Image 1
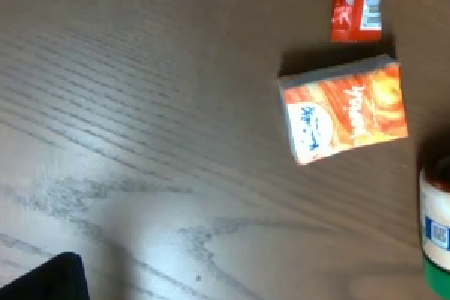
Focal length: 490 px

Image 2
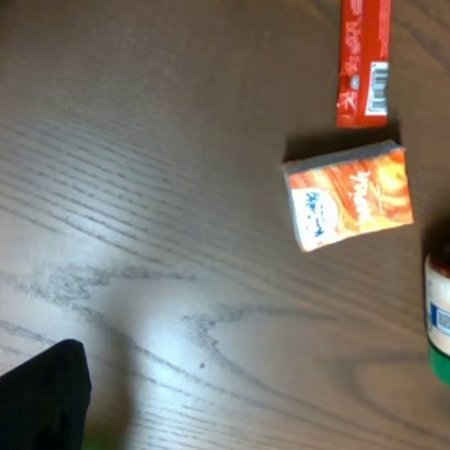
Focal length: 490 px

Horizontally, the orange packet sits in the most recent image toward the right.
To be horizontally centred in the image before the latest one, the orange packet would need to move left.
